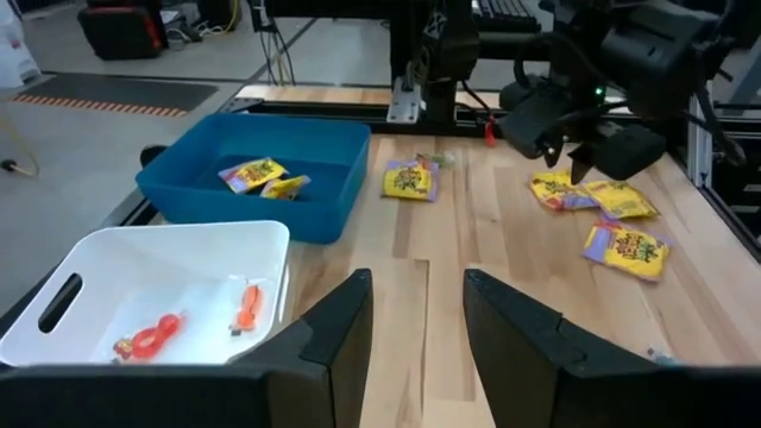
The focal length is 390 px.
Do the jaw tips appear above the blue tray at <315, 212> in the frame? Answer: No
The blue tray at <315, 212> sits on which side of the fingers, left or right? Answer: Left
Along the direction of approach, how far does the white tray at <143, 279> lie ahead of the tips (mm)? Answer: Approximately 252 mm
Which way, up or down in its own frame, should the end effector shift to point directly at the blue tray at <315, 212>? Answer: Down
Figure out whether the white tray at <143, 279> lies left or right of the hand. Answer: Left
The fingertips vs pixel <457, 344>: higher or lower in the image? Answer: Higher
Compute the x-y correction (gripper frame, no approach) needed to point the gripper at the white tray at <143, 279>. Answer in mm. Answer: Left: 260 mm; down: 140 mm
